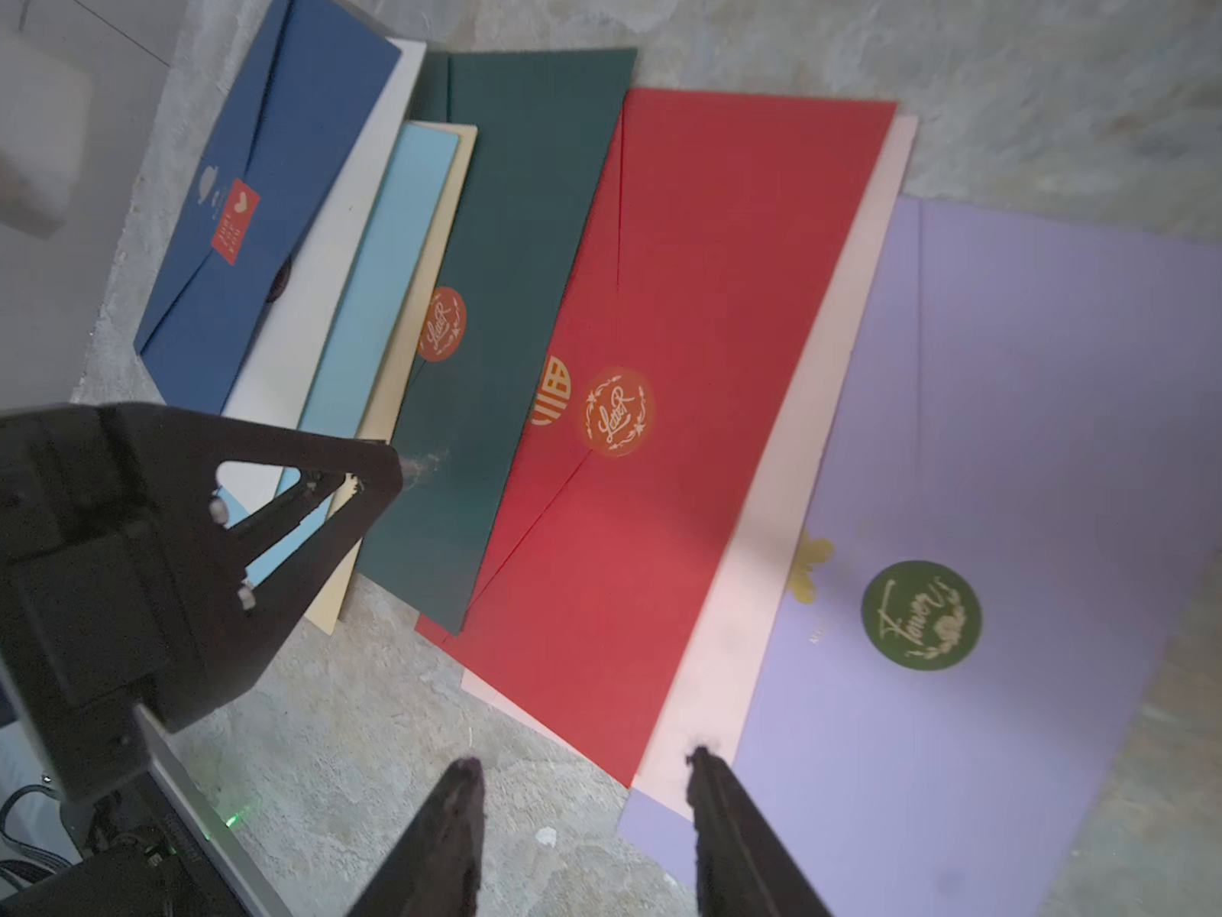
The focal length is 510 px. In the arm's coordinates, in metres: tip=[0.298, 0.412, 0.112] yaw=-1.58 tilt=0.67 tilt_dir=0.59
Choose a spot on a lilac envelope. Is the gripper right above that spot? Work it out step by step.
Lilac envelope: at (1081, 367)
Where the gripper would land: (697, 660)
Error right in the image ≈ 0.108 m
Error up in the image ≈ 0.086 m
Image right, in the arm's axes = (cos(yaw), sin(yaw)) = (cos(-1.58), sin(-1.58)) = (-0.009, -1.000)
Image up, in the arm's axes = (-sin(yaw), cos(yaw)) = (1.000, -0.009)
Move = error right × image right + error up × image up = 0.108 × (-0.009, -1.000) + 0.086 × (1.000, -0.009) = (0.085, -0.109) m
New position = tip + move = (0.298, 0.412) + (0.085, -0.109) = (0.383, 0.303) m
Length of the move = √(0.085² + (-0.109)²) = 0.138 m
Lined up (within 0.02 m)? 0.138 ≥ 0.02, so no
